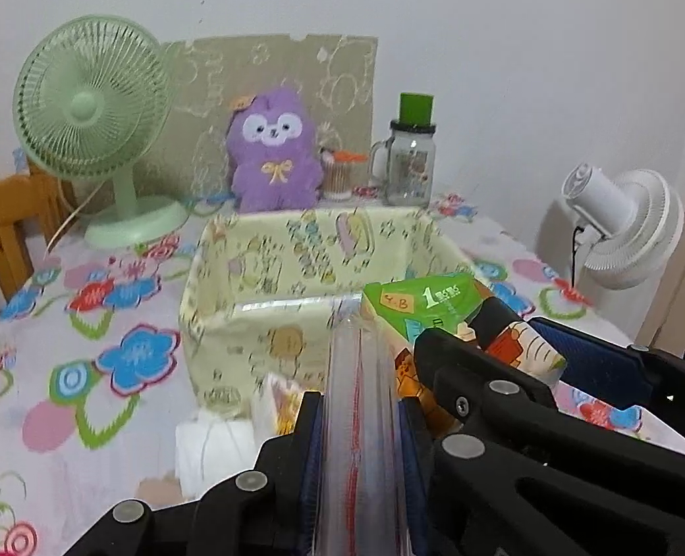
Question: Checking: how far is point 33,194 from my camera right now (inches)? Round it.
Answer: 22 in.

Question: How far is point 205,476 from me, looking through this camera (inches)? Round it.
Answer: 7 in.

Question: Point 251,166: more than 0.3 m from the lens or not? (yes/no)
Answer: Yes.

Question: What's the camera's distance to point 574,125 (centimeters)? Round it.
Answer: 77 cm.

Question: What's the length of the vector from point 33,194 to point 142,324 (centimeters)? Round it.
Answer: 45 cm.

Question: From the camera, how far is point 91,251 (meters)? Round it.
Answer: 0.50 m.

